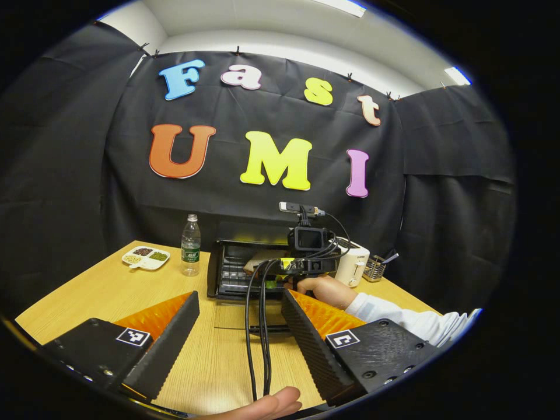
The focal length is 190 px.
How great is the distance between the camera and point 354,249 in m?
0.545

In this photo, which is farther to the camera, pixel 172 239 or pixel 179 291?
pixel 172 239

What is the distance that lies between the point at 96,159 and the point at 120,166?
5.33 inches

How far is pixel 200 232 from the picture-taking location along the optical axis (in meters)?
0.724

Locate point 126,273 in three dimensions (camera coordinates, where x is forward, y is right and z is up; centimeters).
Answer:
(36.3, -42.3, -20.8)

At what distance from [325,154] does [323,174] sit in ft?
0.394

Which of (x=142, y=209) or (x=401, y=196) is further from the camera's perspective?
(x=401, y=196)

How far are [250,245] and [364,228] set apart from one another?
0.775 m

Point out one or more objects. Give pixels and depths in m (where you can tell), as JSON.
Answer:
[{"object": "white appliance", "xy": [354, 266], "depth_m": 0.511}, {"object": "divided snack plate", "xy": [146, 257], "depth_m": 0.471}, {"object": "water bottle", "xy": [189, 252]}, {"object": "black electric oven", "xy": [228, 270], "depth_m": 0.491}]

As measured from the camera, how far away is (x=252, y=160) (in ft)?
2.555

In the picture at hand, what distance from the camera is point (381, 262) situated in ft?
2.005

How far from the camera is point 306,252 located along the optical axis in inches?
13.06

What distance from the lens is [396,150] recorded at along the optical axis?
3.156 feet

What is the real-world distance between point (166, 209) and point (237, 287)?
51.1 cm

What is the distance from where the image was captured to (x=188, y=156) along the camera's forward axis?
0.703 m

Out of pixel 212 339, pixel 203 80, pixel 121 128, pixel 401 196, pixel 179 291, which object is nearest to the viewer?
pixel 212 339

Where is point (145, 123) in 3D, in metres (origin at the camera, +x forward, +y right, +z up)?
(0.614, -0.600, 0.474)

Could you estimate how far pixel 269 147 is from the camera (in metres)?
0.797
